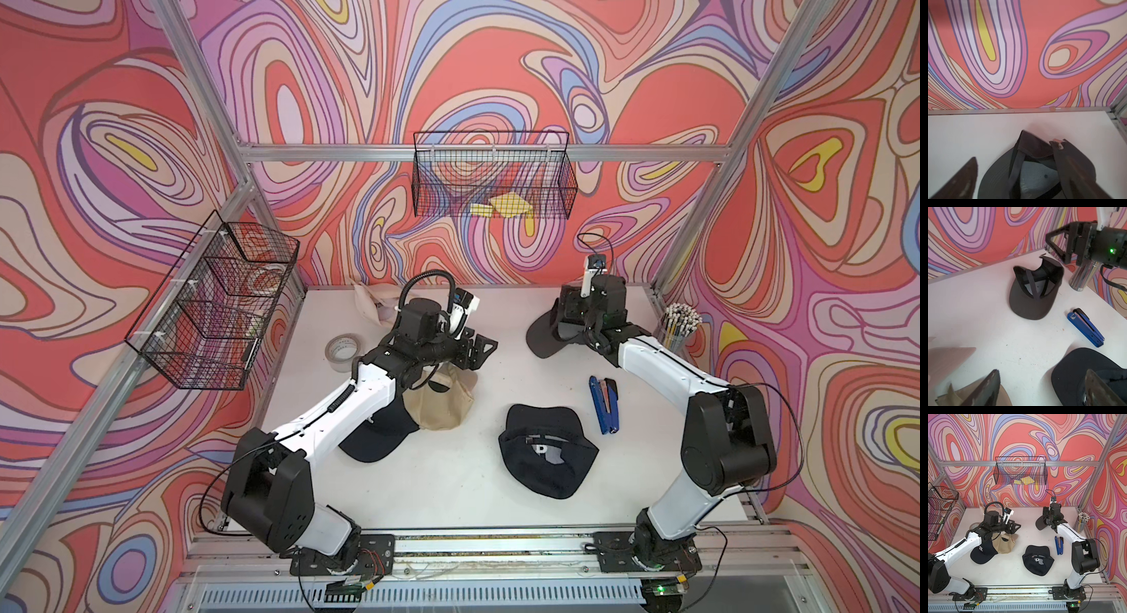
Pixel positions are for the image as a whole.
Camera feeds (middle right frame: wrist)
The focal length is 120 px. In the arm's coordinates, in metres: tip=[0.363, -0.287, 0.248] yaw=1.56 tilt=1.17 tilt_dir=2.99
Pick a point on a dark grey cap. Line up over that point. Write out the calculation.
Dark grey cap: pixel (1032, 304)
Where the gripper would land: (1009, 398)
Offset right in the picture ≈ 0.036 m
Offset up in the picture ≈ 0.252 m
Picture right, in the arm's axes = (cos(yaw), sin(yaw)) = (cos(1.56), sin(1.56)) = (0.011, 1.000)
Picture up, in the arm's axes = (-sin(yaw), cos(yaw)) = (-1.000, 0.011)
Move = offset right * picture right + offset up * picture up = 0.036 * (0.011, 1.000) + 0.252 * (-1.000, 0.011) = (-0.252, 0.039) m
New position = tip + move = (0.363, -0.287) + (-0.252, 0.039) = (0.111, -0.248) m
Length of the move = sqrt((-0.252)^2 + 0.039^2) = 0.255 m
Lined up already (within 0.02 m)? 0.255 >= 0.02, so no
